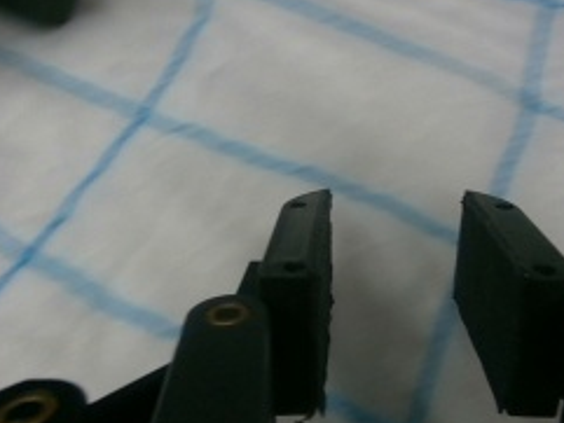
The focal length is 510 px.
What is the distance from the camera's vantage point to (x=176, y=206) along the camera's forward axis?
16.4 cm

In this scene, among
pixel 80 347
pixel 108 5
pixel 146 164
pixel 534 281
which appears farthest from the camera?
pixel 108 5

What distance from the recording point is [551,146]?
15.3 cm

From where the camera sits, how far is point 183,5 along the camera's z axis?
19.5 centimetres

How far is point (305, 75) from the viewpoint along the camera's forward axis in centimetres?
17.7

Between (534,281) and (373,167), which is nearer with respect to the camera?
(534,281)

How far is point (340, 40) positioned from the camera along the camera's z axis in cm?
18.0

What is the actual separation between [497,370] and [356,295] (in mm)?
69

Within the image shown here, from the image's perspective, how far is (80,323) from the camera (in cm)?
15.2

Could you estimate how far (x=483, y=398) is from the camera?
0.13 meters

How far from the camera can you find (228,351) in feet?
0.21

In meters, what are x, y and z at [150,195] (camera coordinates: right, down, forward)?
(-0.041, -0.005, 0.167)

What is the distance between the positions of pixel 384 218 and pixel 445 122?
4.0 cm

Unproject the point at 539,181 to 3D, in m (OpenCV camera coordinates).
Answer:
(0.079, -0.009, 0.148)

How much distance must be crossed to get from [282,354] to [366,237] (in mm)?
82

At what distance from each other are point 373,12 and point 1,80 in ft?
0.44

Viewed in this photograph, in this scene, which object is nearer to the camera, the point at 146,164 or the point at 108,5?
the point at 146,164

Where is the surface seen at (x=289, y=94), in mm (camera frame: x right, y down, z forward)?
(3, -40, 175)

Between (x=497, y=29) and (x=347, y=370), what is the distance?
0.420 ft

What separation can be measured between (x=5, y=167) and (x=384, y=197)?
0.12 meters

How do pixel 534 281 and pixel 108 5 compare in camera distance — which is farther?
pixel 108 5

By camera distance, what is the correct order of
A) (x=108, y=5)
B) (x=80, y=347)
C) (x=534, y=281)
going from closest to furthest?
(x=534, y=281) < (x=80, y=347) < (x=108, y=5)

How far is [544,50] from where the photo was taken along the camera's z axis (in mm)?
167
